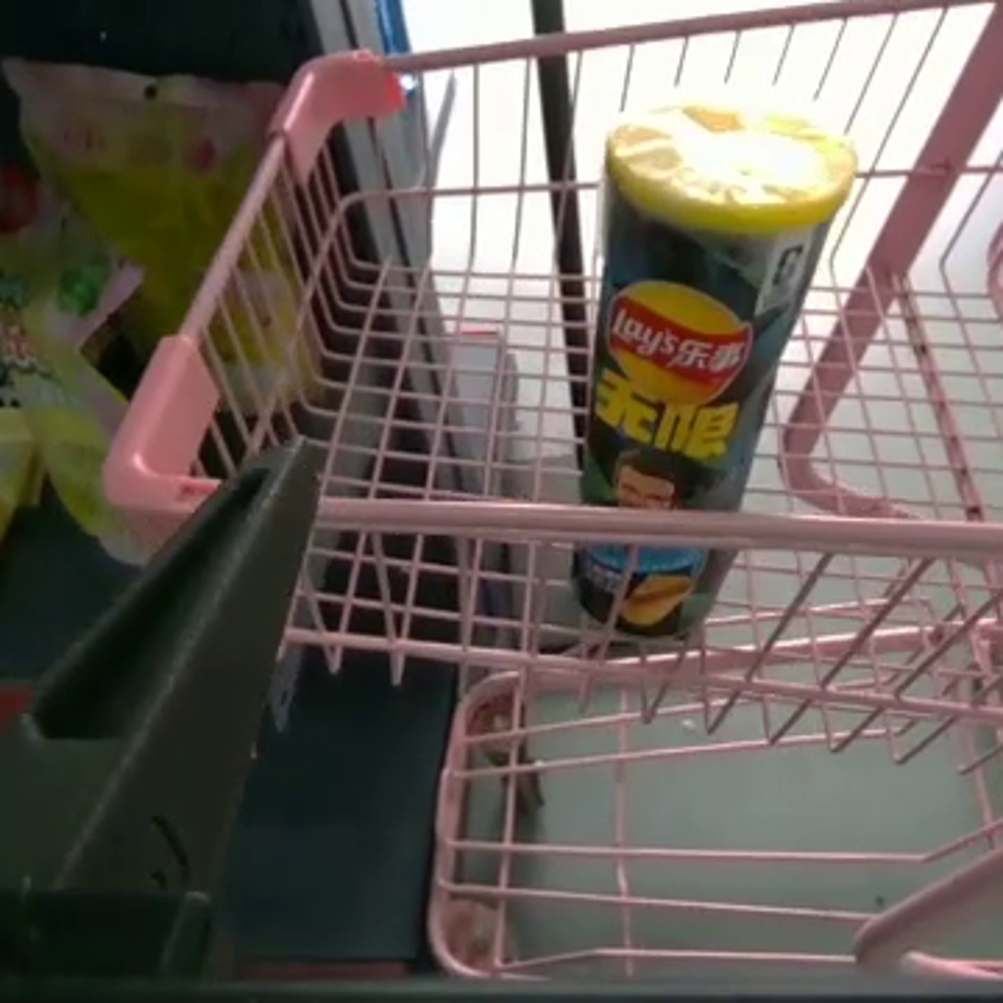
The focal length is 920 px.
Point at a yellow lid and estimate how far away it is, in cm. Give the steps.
Position in the image: (722, 168)
Edges: (609, 155), (852, 184)
Size in pixels = √((852 - 609)² + (184 - 155)²) = 245 px
True size ≈ 6.2 cm
Depth = focal length × true size / size in pixels = 920 × 6.2 / 245 = 23.3 cm
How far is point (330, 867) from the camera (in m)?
0.725
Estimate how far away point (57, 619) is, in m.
0.470
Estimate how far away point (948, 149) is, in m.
0.508
